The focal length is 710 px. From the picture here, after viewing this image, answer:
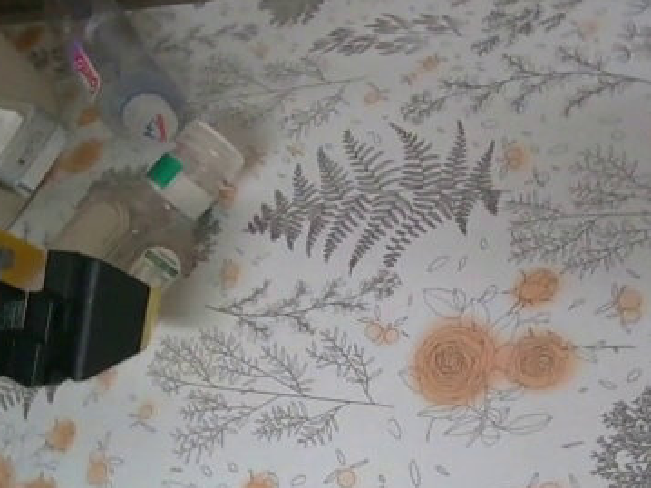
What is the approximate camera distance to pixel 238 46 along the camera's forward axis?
53.3cm

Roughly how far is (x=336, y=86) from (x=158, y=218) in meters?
0.14

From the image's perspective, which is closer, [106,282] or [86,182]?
[106,282]

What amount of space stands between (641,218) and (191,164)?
25.6 centimetres

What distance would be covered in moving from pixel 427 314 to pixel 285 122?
178 millimetres

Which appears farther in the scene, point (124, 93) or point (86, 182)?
point (86, 182)

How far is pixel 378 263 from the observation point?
39.4 centimetres

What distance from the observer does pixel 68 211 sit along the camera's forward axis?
0.52m

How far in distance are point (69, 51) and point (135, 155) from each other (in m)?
0.09

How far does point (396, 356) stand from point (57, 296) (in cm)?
16.5

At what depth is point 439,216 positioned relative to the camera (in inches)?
15.42

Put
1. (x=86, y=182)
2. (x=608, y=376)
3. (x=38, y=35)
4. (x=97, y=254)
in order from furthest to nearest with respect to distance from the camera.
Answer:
(x=38, y=35) → (x=86, y=182) → (x=97, y=254) → (x=608, y=376)

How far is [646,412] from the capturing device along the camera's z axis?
298 mm

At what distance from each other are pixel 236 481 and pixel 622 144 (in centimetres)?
27.0

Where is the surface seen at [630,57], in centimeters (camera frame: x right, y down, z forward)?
(17.2, -10.6, 39.1)

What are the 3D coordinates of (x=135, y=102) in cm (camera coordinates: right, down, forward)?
(-12.1, -9.0, 47.5)

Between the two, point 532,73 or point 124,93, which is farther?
point 124,93

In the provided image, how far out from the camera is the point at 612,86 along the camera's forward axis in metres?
0.39

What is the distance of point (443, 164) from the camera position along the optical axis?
408mm

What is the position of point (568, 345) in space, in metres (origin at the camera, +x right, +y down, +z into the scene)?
(0.116, 0.048, 0.327)

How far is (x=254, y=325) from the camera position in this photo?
1.337 ft

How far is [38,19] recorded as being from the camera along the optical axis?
0.69 metres

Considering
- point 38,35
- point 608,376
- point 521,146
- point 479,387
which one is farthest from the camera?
point 38,35
